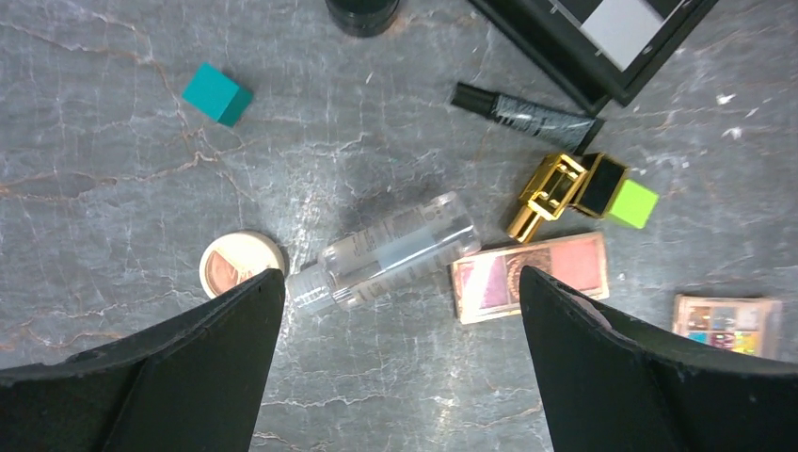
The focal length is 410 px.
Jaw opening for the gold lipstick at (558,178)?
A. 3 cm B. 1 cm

A.

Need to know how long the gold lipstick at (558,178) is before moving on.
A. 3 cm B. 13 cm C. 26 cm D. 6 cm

D.

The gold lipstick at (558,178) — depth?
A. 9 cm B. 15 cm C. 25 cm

C.

